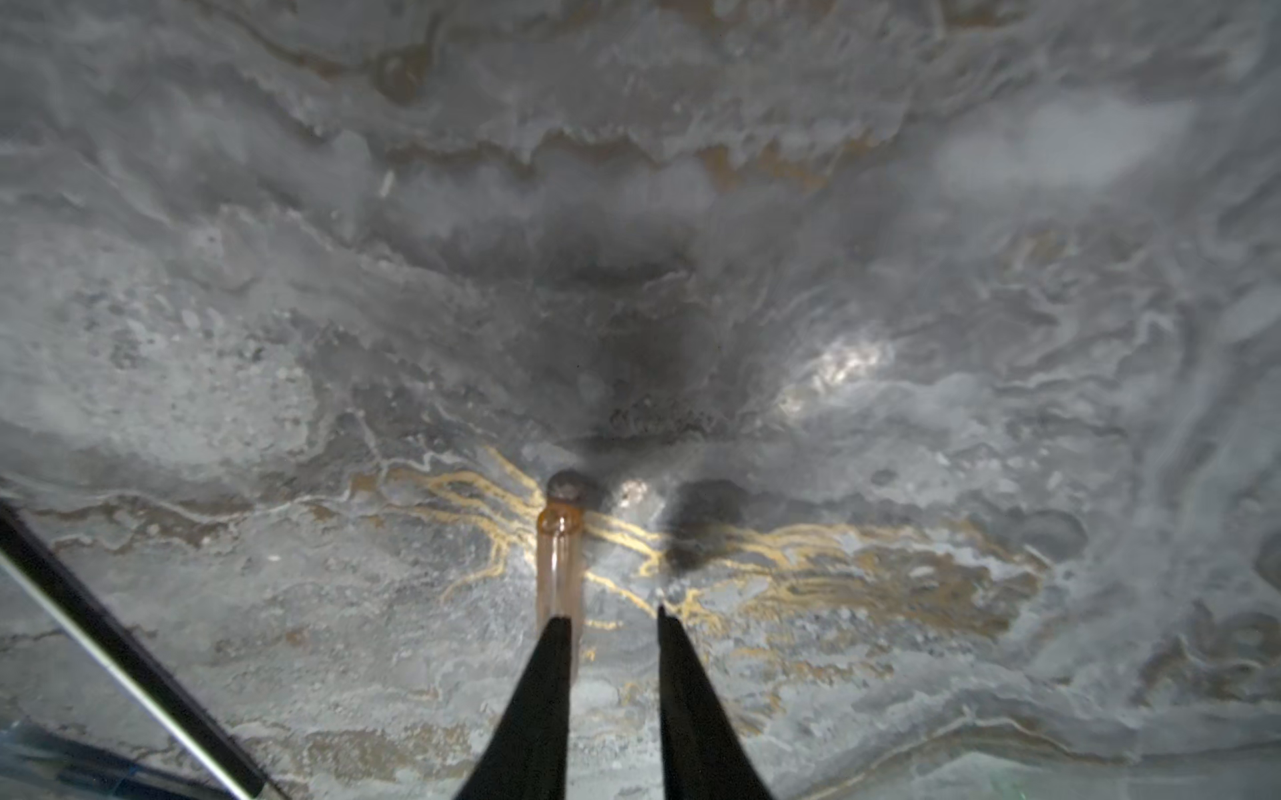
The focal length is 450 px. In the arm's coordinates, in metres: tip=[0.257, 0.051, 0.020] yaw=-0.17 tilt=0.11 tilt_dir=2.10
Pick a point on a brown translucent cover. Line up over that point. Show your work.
Brown translucent cover: at (559, 553)
Going straight down, the gripper lands at: (627, 592)
Error right in the image ≈ -0.015 m
Error up in the image ≈ 0.012 m
Image right, in the arm's axes = (cos(yaw), sin(yaw)) = (cos(-0.17), sin(-0.17)) = (0.986, -0.169)
Image up, in the arm's axes = (-sin(yaw), cos(yaw)) = (0.169, 0.986)
Move = error right × image right + error up × image up = -0.015 × (0.986, -0.169) + 0.012 × (0.169, 0.986) = (-0.013, 0.014) m
Target = tip + move = (0.257, 0.051) + (-0.013, 0.014) = (0.244, 0.065) m
Distance to move = √((-0.013)² + 0.014²) = 0.019 m
Lined up to begin with (within 0.02 m)? 0.019 < 0.02, so yes
